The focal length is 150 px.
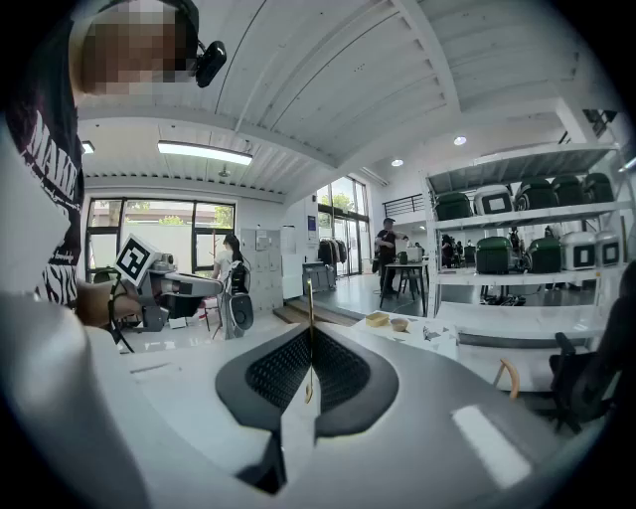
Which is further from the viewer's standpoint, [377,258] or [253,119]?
[377,258]

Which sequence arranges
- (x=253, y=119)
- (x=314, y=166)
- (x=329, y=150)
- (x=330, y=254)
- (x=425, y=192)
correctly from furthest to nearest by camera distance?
(x=330, y=254) → (x=314, y=166) → (x=329, y=150) → (x=253, y=119) → (x=425, y=192)

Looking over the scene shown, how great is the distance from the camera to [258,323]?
100.78 inches

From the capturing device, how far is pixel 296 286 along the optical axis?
3.40 meters

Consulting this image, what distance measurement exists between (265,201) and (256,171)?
1.04m

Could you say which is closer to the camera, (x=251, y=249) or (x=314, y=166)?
(x=314, y=166)

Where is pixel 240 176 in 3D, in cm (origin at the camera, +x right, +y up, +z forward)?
(-153.0, 151.3, 264.1)

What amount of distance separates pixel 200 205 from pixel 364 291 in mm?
4283

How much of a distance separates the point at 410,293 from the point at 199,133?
4.53 m

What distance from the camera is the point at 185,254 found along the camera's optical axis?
2563 mm

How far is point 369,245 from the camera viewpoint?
6530 mm

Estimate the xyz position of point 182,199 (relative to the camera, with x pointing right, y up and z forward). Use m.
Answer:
(-2.925, 1.138, 2.504)

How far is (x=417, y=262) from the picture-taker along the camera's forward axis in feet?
7.54

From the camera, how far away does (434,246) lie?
3.151ft

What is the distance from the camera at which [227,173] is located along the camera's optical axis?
6.050ft

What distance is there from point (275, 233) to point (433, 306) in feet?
9.92

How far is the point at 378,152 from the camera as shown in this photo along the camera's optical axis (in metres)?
1.77

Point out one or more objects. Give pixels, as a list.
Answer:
- thin gold spoon (311,306)
